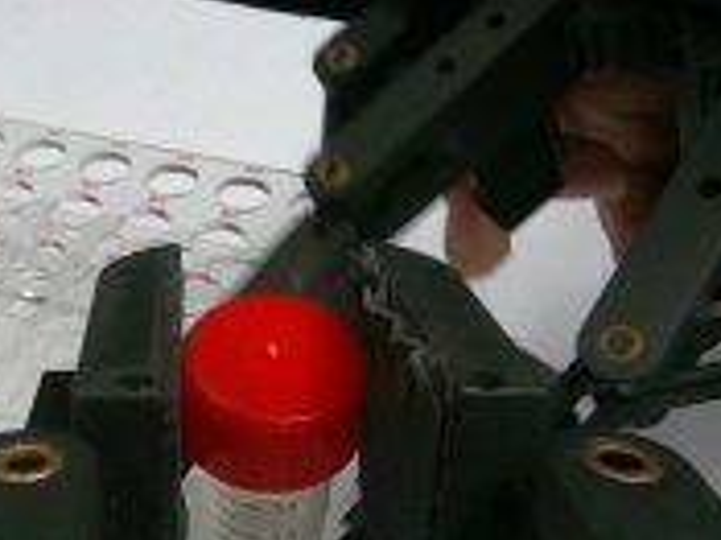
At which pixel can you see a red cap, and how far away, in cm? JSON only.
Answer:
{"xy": [269, 389], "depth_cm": 8.9}

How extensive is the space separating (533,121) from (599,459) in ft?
0.348

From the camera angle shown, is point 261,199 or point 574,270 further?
point 574,270

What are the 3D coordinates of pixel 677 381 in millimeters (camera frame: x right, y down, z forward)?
(39, 14, 121)

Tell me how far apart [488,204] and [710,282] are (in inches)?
2.72

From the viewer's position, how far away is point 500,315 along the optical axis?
14.03 inches

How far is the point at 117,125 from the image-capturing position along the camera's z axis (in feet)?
1.404

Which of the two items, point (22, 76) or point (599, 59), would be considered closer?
point (599, 59)

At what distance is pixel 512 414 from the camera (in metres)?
0.077

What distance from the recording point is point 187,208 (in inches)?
10.96

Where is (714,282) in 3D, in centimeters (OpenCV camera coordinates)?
(4.4, 0.2, 12.5)

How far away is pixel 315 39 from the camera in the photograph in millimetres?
499

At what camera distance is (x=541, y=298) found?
14.36 inches

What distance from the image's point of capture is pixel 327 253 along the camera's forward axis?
15.0 cm

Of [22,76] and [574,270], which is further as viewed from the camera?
[22,76]

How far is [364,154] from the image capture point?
15.3cm

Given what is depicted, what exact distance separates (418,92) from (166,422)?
0.094 metres

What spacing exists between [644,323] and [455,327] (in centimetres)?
4.3

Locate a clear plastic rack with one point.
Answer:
(30,241)
